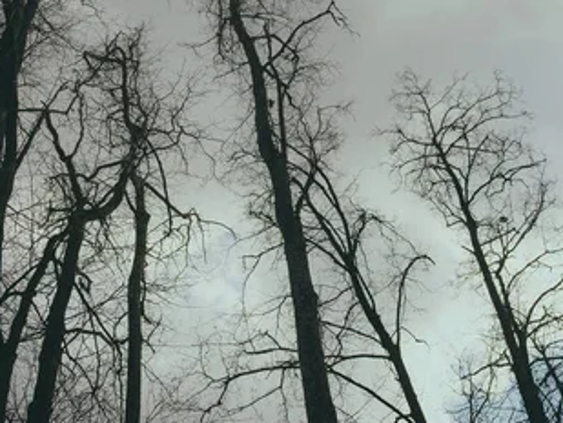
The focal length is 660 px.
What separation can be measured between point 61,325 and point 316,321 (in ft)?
11.4

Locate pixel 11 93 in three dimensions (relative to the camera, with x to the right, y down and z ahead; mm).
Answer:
(-3028, -1322, 7328)

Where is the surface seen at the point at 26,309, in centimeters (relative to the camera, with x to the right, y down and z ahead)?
(-312, 118, 820)

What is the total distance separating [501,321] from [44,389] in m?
7.85

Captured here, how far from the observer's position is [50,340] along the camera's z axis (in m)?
8.51

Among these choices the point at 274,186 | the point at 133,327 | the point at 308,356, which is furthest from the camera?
the point at 133,327

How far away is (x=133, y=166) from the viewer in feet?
32.7

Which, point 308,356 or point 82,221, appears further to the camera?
point 82,221

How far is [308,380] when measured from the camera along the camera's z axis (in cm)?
702

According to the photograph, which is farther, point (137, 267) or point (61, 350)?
point (137, 267)

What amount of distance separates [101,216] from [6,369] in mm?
2284

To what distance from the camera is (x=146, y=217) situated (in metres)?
10.8

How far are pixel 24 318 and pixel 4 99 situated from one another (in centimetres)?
270

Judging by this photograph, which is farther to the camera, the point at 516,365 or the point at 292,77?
the point at 516,365

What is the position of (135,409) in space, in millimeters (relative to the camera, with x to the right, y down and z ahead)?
(-2072, 2796, 9617)

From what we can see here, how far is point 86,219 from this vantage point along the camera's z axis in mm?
8859

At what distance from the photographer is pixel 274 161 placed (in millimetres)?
8610

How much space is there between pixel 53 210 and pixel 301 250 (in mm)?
3265

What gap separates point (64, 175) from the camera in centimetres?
979

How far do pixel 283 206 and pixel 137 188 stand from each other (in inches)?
138

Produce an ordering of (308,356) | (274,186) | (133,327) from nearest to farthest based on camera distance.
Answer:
1. (308,356)
2. (274,186)
3. (133,327)

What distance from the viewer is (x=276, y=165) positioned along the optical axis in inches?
338

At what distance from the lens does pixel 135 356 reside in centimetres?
991
